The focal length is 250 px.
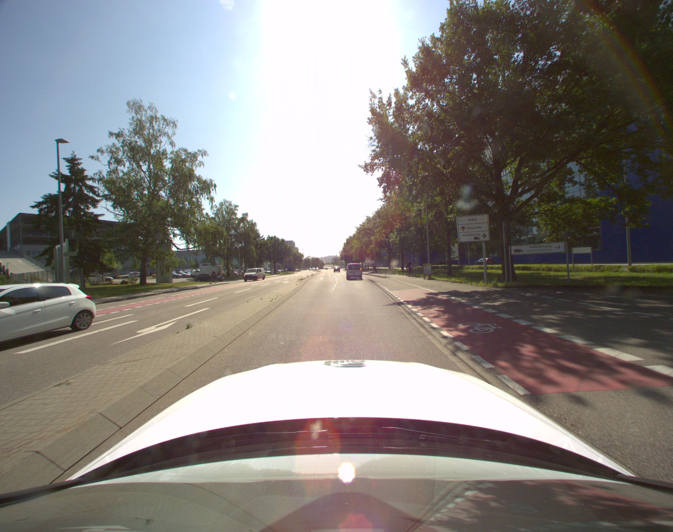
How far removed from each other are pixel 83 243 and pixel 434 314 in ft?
112

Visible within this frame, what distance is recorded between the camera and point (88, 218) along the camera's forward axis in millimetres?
27437

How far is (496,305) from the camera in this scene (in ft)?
25.6

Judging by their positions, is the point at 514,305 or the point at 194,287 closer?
the point at 514,305

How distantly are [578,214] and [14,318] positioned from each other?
26289mm

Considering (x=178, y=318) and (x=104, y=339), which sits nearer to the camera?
(x=104, y=339)

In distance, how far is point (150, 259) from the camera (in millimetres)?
32405

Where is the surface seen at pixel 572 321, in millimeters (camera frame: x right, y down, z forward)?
(5030, 1214, 5470)

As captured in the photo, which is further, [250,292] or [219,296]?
[250,292]

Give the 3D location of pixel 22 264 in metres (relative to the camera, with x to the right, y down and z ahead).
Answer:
(-80.53, 0.10, 63.73)

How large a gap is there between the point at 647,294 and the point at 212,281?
121 feet

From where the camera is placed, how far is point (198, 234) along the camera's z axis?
28.2 m

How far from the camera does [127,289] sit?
25.8m

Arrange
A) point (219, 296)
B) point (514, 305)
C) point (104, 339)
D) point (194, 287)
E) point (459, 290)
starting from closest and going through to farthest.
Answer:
point (104, 339), point (514, 305), point (459, 290), point (219, 296), point (194, 287)

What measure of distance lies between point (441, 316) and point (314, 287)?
12.3 meters

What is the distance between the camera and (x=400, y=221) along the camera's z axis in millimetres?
34656

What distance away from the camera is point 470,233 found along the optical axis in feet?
42.9

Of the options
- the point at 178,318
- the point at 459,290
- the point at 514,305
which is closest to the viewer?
the point at 514,305

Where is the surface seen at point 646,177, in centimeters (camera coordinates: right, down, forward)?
(1604, -451, 1323)

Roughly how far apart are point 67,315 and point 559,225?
1070 inches

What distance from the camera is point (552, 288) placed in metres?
10.7

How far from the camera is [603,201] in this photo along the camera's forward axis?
1465 centimetres

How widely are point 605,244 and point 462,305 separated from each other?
119 ft
